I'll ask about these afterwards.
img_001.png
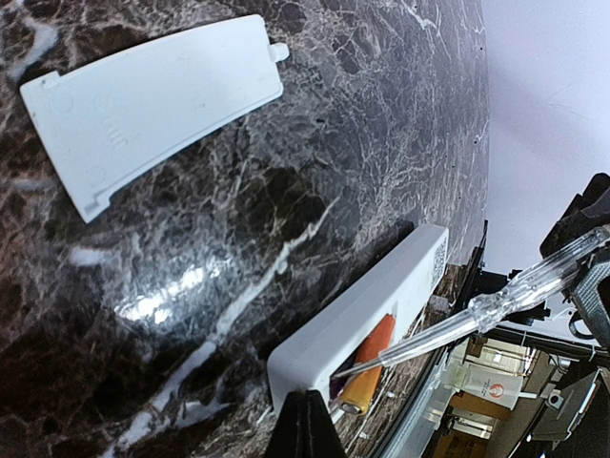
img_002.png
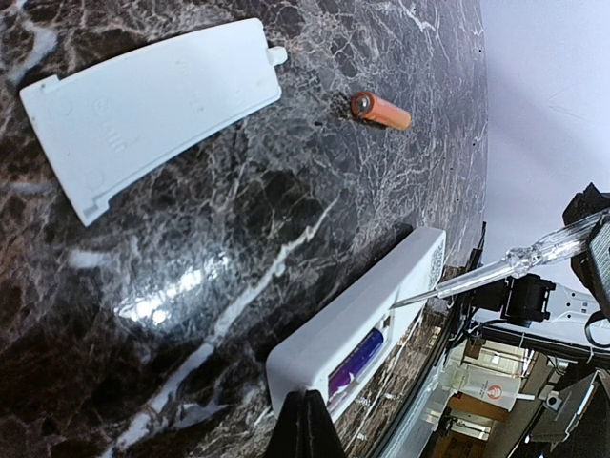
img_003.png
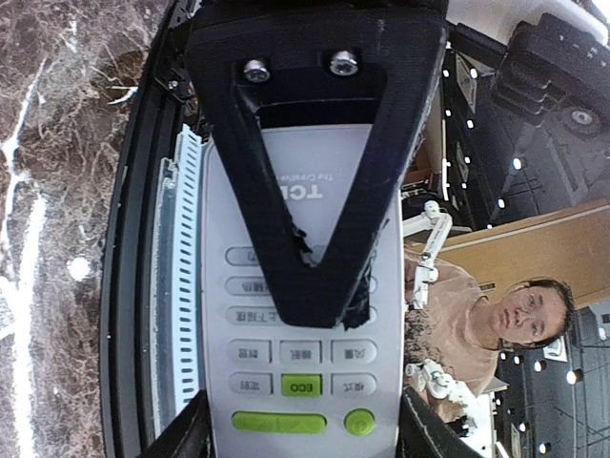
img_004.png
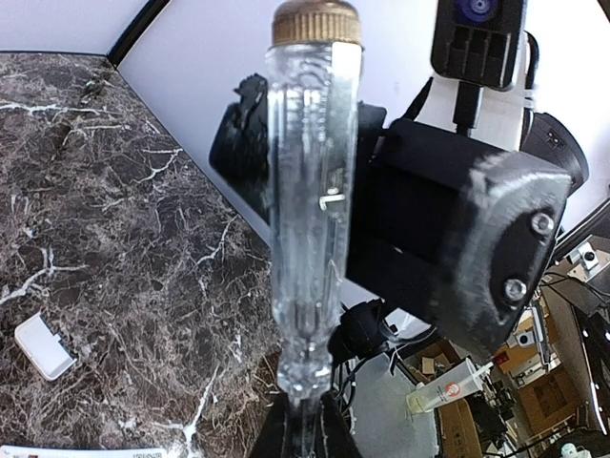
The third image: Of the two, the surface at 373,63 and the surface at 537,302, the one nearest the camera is the surface at 373,63.
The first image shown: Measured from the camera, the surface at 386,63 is 13.8 cm away.
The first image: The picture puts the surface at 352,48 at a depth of 11.3 cm.
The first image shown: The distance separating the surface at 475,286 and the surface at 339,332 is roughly 49.9 cm.
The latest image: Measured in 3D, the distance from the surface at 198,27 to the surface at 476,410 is 357.5 cm.
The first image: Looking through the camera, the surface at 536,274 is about 9.5 cm away.
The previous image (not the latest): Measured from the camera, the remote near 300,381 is 7.9 cm away.
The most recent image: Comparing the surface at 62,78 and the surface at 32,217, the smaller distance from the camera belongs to the surface at 32,217.
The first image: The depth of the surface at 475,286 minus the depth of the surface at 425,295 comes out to 33.6 cm.
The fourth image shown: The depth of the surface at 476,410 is 256.7 cm.
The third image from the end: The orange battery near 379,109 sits 11.9 cm from the camera.
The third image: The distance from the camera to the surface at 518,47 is 7.5 cm.
